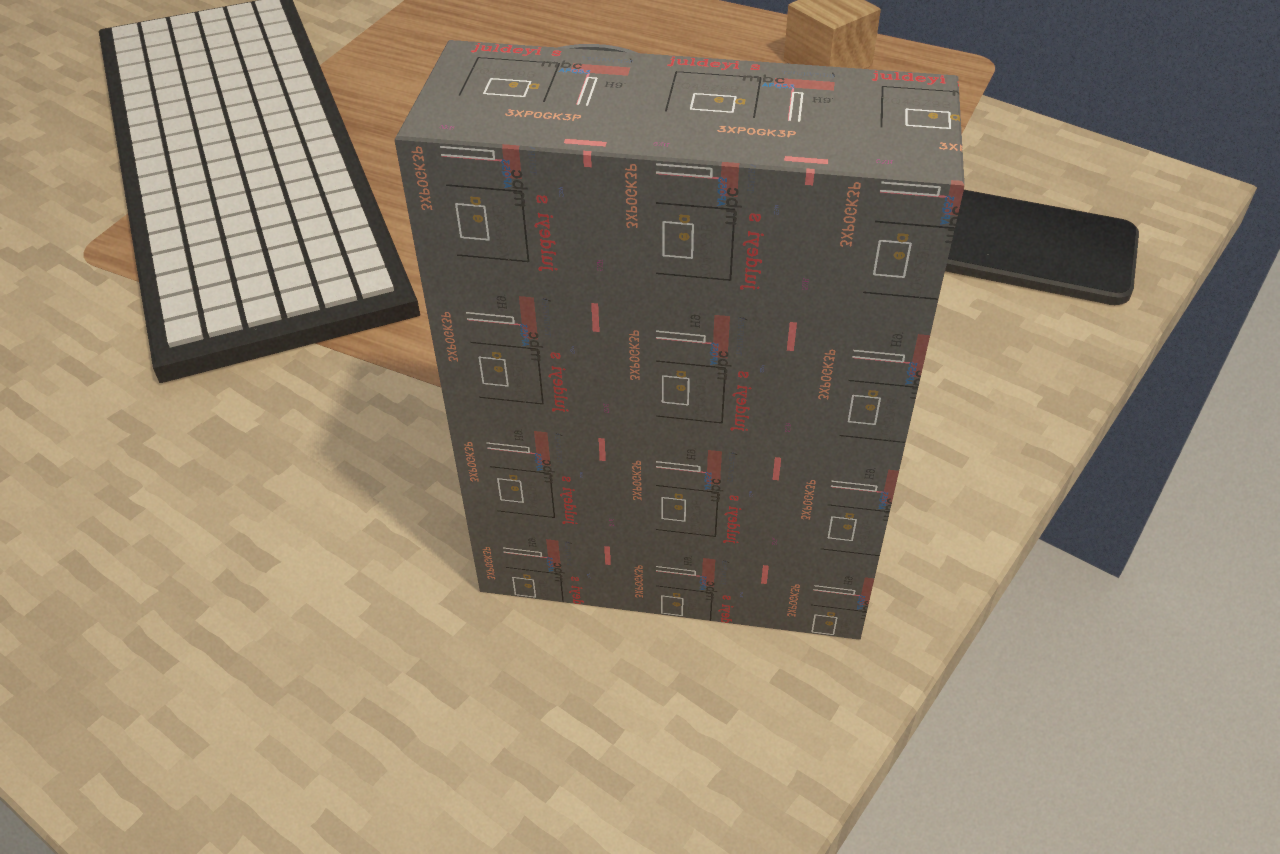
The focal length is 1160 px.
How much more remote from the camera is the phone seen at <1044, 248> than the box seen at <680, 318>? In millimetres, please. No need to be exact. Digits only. 265
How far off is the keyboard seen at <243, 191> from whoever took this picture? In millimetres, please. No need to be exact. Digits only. 647
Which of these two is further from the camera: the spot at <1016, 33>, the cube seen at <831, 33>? spot at <1016, 33>
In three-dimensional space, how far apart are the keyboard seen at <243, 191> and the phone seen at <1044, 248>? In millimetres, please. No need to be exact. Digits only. 439
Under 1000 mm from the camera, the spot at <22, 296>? yes
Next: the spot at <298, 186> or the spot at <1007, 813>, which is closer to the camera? spot at <298, 186>
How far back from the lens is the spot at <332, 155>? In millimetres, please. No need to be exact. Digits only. 670
